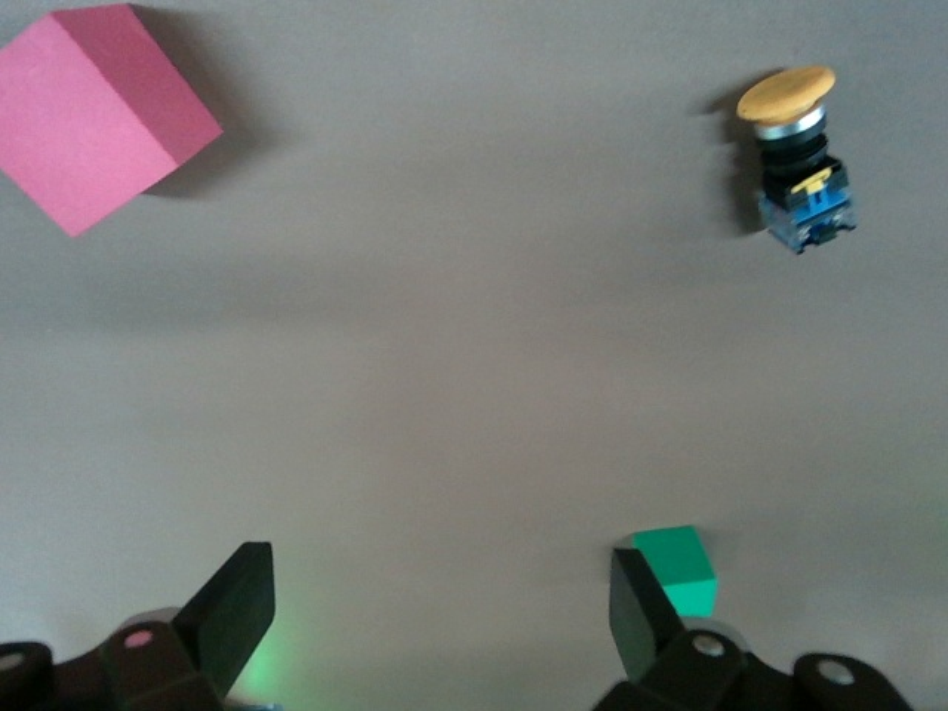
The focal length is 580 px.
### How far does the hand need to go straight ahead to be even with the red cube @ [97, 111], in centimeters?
5.5 cm

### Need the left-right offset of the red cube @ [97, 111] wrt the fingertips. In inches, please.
left: 5.0 in

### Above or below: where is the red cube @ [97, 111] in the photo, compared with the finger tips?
above

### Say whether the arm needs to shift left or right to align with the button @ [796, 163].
right

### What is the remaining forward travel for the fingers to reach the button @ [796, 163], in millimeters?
113 mm

